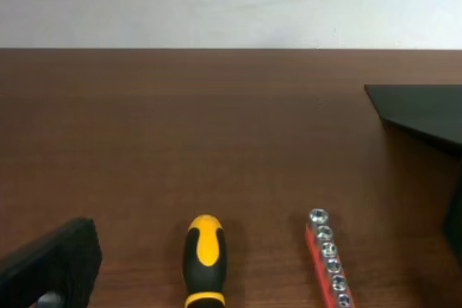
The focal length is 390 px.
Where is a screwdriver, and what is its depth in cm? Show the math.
Position in the image: (205, 257)
Opposite edges: (182, 264), (226, 264)
Size in pixels = 226 − 182 = 44 px
Physical size ≈ 2.9 cm
Depth = focal length × physical size ÷ size in pixels = 390 × 2.9 ÷ 44 = 25.7 cm
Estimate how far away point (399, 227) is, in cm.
31.7
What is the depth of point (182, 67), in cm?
55.2
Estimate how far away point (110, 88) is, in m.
0.492
